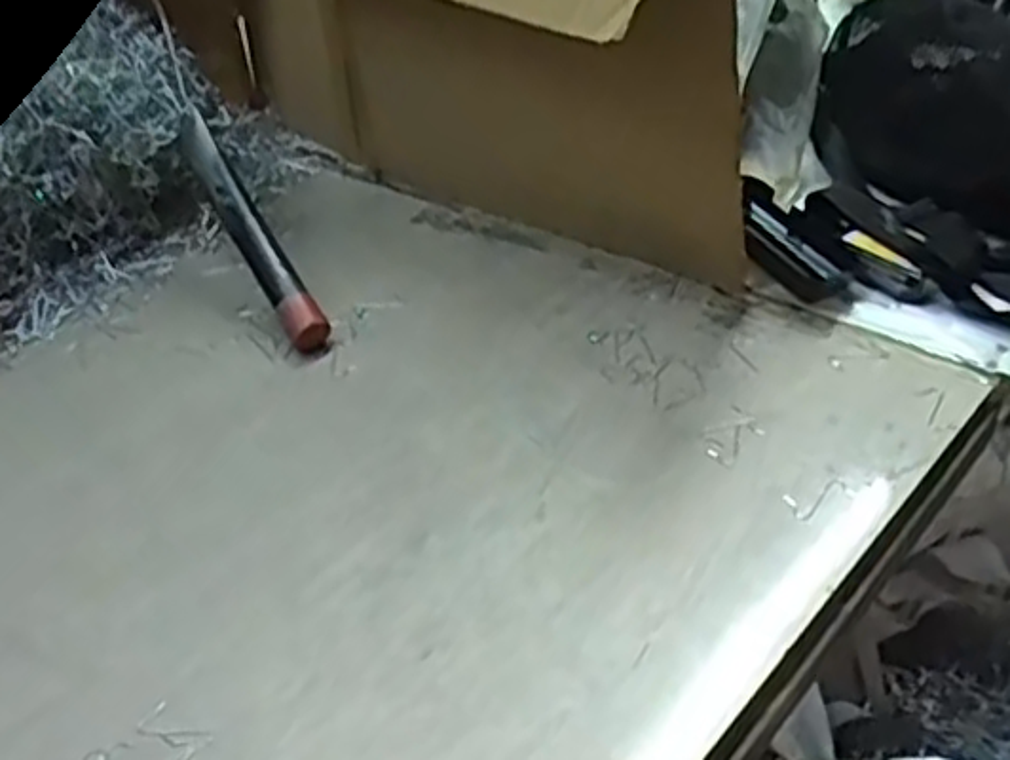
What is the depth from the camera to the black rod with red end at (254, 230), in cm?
71.6
